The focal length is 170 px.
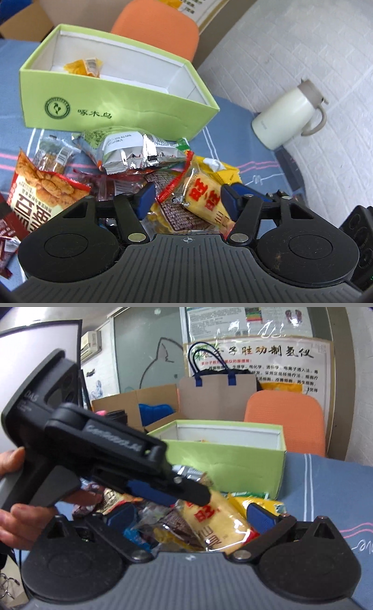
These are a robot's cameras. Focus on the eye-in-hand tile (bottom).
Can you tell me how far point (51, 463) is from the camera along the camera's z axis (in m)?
0.106

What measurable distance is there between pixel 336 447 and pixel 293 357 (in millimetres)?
595

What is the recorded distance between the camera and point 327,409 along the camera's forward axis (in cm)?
75.4

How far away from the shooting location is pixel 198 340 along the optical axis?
3.155 ft

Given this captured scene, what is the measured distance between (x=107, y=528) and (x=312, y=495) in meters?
0.321

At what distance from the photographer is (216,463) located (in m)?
0.284

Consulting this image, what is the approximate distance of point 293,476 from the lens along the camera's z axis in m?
0.319

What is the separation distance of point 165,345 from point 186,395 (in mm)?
609

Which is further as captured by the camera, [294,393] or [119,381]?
[119,381]

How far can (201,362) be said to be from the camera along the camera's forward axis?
3.355 feet

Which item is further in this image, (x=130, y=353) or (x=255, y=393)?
(x=130, y=353)

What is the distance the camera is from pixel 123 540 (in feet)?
0.204

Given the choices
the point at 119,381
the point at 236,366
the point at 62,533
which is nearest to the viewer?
the point at 62,533

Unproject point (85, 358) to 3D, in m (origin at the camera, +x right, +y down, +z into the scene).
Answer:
(-1.335, -1.291, 1.592)

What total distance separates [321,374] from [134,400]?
39.00 inches

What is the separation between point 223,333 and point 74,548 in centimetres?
118.9

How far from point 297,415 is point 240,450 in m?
0.515

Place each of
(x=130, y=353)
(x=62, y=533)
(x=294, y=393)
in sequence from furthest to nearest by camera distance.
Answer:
1. (x=130, y=353)
2. (x=294, y=393)
3. (x=62, y=533)

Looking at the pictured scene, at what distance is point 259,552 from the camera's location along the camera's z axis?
57 millimetres

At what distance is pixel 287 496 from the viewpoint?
26.9cm

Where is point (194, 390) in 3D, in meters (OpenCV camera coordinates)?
(0.015, -0.382, 0.877)

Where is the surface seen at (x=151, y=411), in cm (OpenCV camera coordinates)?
(-23.6, -29.2, 97.3)

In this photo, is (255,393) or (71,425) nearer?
(71,425)
